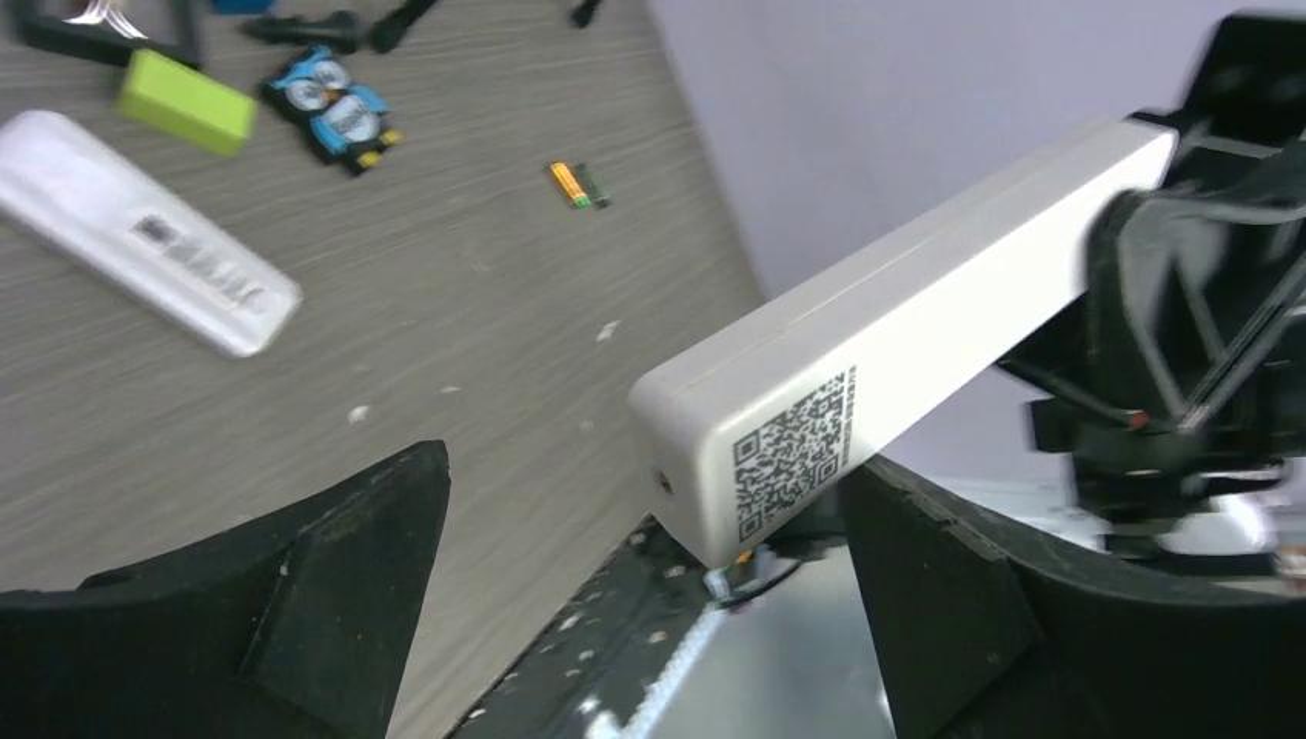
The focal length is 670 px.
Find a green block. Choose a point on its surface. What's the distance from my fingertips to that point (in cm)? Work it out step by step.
Where the fingertips would meet: pixel (638, 453), depth ≈ 14.9 cm
Green block: pixel (170, 96), depth ≈ 32.2 cm
Ahead = object depth − fingertip depth = 32.2 − 14.9 = 17.3 cm
Right of the fingertips ≈ -23.3 cm
Down from the fingertips ≈ -15.3 cm
Total distance = √(ahead² + right² + down²) = √(17.3² + (-23.3)² + (-15.3)²) = 32.8 cm
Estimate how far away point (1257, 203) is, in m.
0.183
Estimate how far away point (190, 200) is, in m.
0.342
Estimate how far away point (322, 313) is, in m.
0.384
